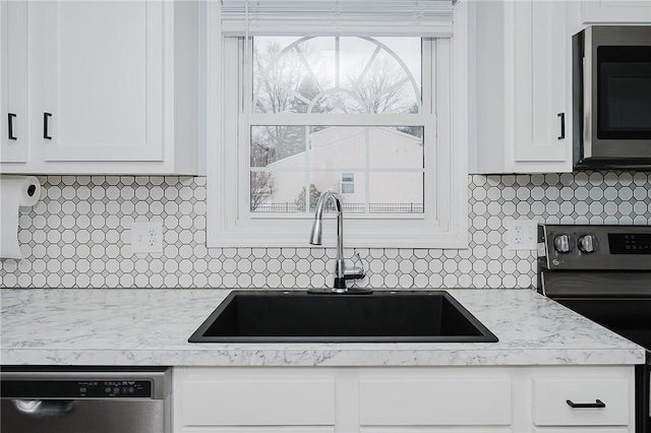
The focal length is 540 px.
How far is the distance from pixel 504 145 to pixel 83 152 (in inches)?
53.6

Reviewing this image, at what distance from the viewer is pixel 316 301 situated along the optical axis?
1955 mm

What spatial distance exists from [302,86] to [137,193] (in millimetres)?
774

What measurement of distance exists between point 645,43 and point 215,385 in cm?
162

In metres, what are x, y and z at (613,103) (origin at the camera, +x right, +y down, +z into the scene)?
(0.90, -0.35, 1.67)

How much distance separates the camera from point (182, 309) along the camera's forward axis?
1.74 m

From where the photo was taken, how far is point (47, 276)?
6.81 feet

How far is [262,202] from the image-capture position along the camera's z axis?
2.17 meters

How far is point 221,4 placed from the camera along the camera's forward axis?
6.63ft

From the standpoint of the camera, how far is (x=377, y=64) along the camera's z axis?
2.19 m

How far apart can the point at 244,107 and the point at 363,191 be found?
580 millimetres

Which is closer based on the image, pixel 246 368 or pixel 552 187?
pixel 246 368

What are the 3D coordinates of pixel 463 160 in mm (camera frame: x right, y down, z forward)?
(532, -218, 2080)

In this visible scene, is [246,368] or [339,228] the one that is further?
[339,228]

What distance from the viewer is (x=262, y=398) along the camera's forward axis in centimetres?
136

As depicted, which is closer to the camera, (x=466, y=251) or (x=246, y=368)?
(x=246, y=368)

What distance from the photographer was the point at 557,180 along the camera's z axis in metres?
2.06

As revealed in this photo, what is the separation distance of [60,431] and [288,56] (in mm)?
1540

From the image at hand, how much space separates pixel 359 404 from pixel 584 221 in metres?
1.22

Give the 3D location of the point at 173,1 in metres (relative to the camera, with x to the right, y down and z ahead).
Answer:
(-0.49, -0.69, 1.74)

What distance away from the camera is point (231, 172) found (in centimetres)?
211
